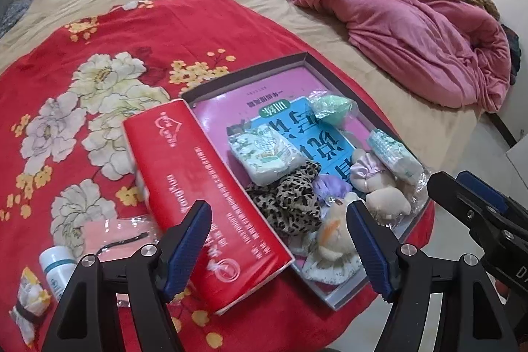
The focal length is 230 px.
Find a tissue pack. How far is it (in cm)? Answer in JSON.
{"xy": [265, 154], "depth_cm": 23.1}
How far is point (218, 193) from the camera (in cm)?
16.1
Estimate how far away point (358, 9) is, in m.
0.43
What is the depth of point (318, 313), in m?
0.18
